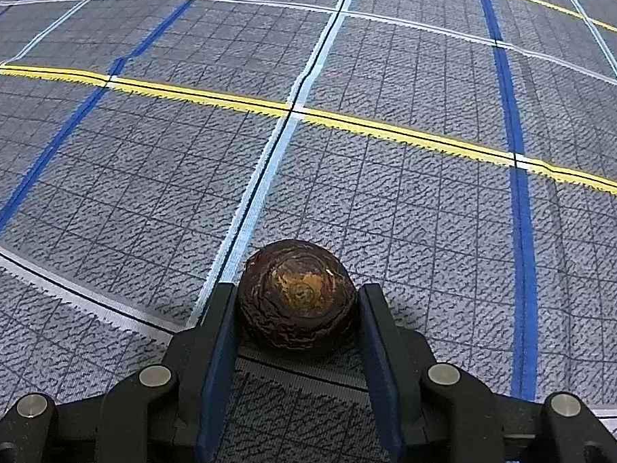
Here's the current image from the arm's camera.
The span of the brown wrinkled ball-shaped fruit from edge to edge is 32mm.
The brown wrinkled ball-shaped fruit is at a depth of 108mm.
